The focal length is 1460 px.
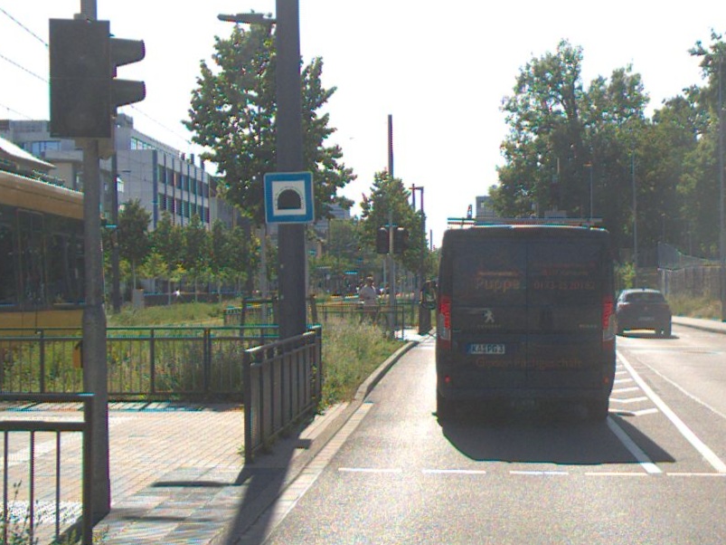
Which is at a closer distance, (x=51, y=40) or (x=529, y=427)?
(x=51, y=40)

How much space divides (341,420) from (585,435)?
3029mm

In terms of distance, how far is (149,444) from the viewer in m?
14.4

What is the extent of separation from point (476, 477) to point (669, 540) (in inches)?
127

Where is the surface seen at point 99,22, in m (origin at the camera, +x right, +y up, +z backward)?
(-1.74, 1.59, -9.99)

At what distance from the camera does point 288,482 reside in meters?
11.5

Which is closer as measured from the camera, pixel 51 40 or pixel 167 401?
pixel 51 40

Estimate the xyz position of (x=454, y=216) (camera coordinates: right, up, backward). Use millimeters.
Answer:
(1003, 580, -16059)

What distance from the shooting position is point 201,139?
91.8 ft

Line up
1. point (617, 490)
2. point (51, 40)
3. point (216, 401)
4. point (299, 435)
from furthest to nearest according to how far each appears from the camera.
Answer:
1. point (216, 401)
2. point (299, 435)
3. point (617, 490)
4. point (51, 40)

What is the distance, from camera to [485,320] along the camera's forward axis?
15.7 metres

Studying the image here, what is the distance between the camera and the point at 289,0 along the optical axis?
725 inches

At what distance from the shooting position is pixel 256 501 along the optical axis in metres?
10.6

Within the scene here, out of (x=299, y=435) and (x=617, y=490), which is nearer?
(x=617, y=490)

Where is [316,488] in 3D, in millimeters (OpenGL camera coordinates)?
(-347, -1579, -11291)

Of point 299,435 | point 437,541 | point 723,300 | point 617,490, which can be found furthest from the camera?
point 723,300

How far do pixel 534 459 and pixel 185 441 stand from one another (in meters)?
3.73

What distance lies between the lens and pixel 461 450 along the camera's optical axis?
13.9 metres

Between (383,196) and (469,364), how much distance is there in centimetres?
4196

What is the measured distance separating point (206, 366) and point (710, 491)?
9.95m

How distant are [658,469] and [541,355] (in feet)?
11.3

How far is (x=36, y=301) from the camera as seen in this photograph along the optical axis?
80.6ft

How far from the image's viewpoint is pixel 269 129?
1133 inches
